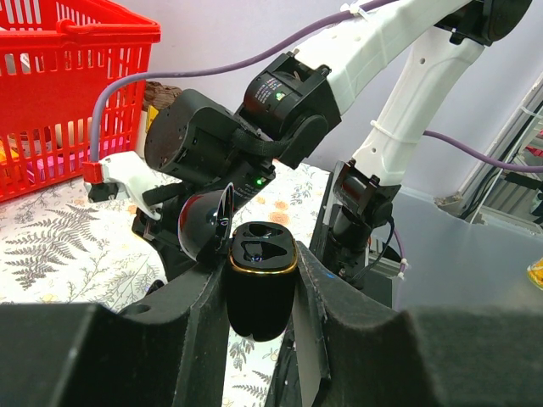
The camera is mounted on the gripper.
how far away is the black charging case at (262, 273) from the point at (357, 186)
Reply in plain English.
15.5 in or so.
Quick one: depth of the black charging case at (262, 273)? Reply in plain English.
The camera is 4.3 in from the black charging case at (262, 273).
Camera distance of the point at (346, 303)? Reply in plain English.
Somewhere near 3.0 in.
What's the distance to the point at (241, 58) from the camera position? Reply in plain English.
Around 28.9 in.
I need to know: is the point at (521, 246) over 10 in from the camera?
Yes
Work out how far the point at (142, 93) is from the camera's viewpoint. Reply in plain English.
21.7 in.
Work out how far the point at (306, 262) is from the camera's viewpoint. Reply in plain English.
4.4 in from the camera.
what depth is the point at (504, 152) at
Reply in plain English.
About 26.0 in from the camera.
